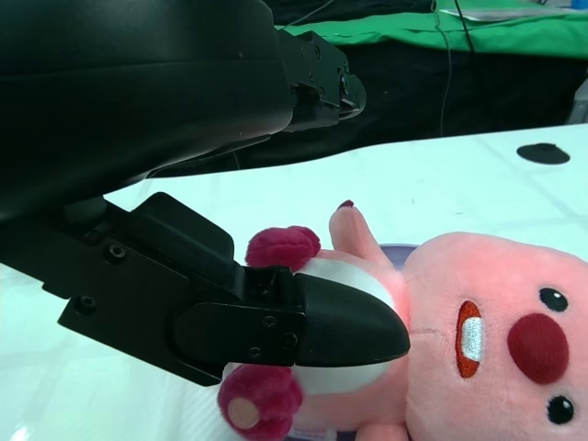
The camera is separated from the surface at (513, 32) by 71.7 centimeters.
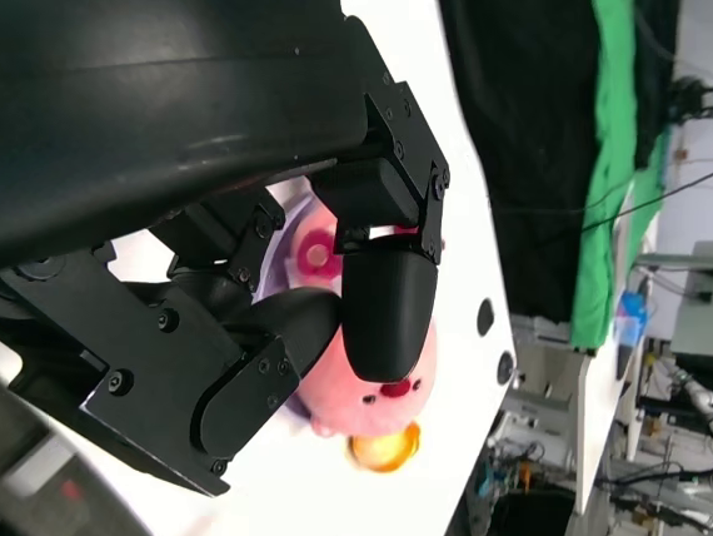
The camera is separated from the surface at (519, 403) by 153.7 centimeters.
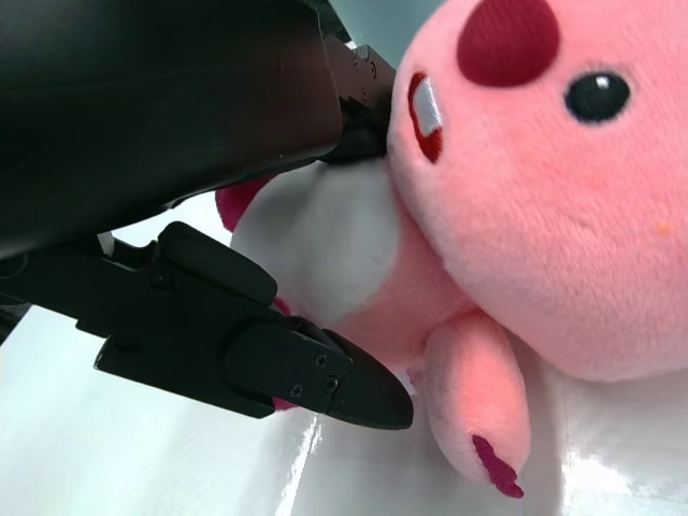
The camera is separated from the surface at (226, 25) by 6.5 centimeters.
